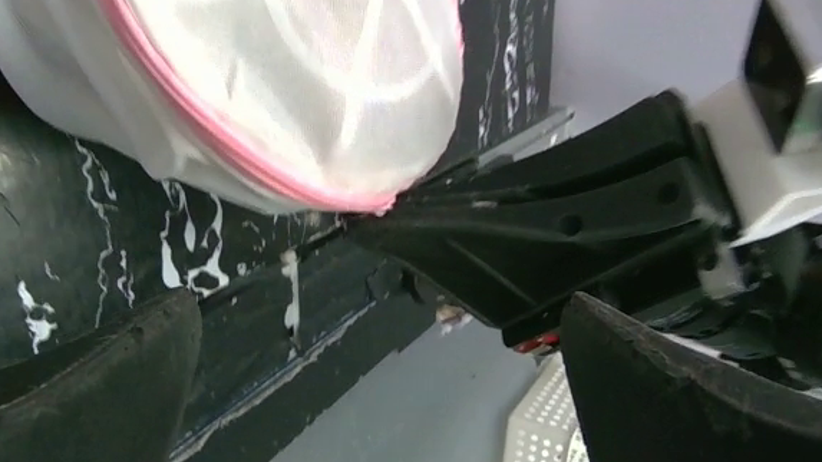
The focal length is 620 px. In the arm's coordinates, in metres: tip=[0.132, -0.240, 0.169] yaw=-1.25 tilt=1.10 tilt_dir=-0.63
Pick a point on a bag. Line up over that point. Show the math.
Bag: at (214, 13)
Going straight down, the gripper lands at: (19, 201)
Offset right in the picture ≈ 0.004 m
Offset up in the picture ≈ 0.065 m
Picture right, in the arm's axes = (cos(yaw), sin(yaw)) = (cos(-1.25), sin(-1.25)) = (0.315, -0.949)
Picture up, in the arm's axes = (-sin(yaw), cos(yaw)) = (0.949, 0.315)
Move = offset right × picture right + offset up × picture up = 0.004 × (0.315, -0.949) + 0.065 × (0.949, 0.315) = (0.063, 0.017) m
New position = tip + move = (0.132, -0.240) + (0.063, 0.017) = (0.195, -0.223) m
Distance to move = √(0.063² + 0.017²) = 0.065 m
Lined up already (within 0.02 m)? 0.065 ≥ 0.02, so no
